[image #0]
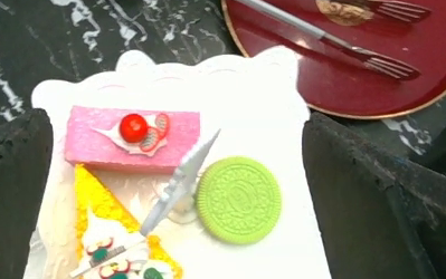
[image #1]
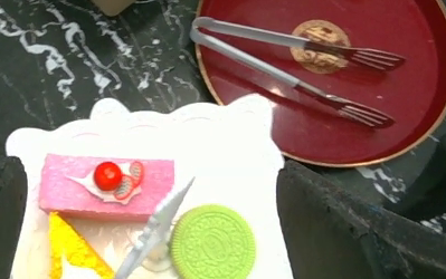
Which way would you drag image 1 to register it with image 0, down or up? up
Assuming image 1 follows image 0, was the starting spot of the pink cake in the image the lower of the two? no
